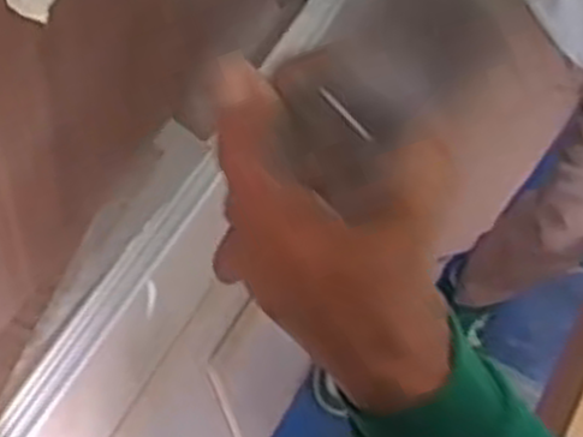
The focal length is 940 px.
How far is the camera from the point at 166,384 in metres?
1.35

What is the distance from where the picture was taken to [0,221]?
0.78 metres

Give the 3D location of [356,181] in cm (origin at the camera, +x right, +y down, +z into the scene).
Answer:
(2.0, -1.2, 33.2)

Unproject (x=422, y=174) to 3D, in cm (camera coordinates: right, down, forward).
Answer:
(4.1, -1.5, 32.9)

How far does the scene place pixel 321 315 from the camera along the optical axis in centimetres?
36.7

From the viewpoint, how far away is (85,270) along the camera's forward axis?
1.01 meters

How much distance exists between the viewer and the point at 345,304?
1.196 feet

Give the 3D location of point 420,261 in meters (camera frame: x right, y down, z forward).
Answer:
(0.044, 0.015, 0.356)

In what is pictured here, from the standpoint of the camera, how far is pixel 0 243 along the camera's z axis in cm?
80.3

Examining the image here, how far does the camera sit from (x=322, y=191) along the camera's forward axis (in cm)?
33.5

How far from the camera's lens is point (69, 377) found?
1092 mm

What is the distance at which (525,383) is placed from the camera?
183.8 cm
